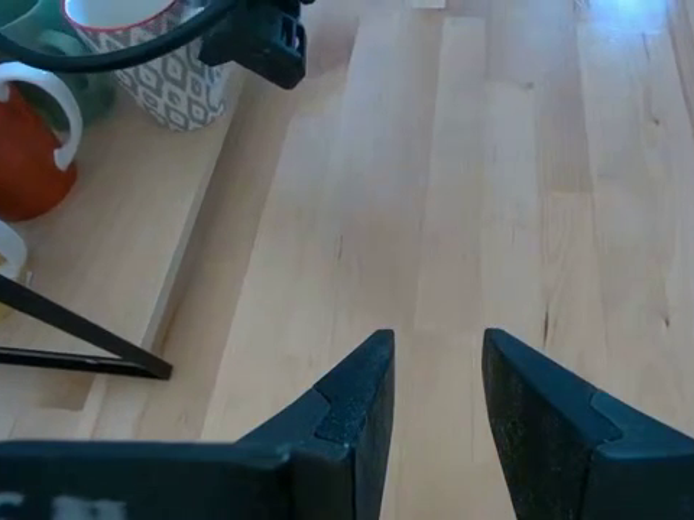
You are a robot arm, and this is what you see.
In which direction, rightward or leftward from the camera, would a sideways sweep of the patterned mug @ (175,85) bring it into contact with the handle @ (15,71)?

Leftward

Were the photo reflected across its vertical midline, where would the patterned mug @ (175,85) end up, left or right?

Right

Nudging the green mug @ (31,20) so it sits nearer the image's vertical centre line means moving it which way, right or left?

Right

